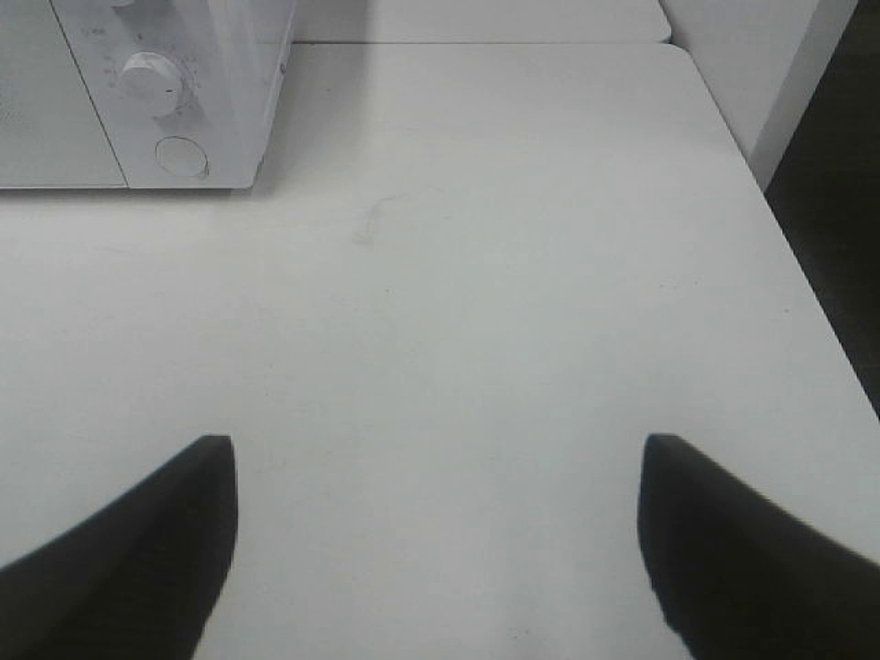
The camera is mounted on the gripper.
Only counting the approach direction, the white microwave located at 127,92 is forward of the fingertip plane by 36 centimeters.
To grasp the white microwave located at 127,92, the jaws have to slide left.
